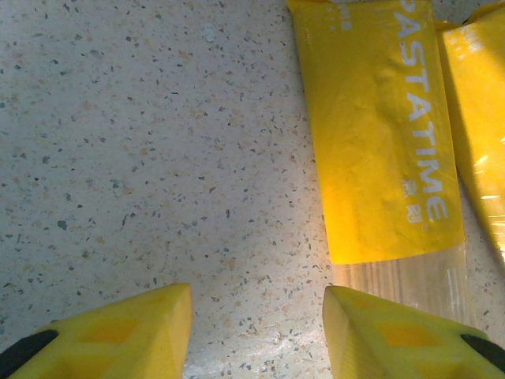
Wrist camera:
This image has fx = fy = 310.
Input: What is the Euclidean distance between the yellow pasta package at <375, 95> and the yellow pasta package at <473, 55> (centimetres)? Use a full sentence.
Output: The distance separating the yellow pasta package at <375, 95> and the yellow pasta package at <473, 55> is roughly 7.9 centimeters.
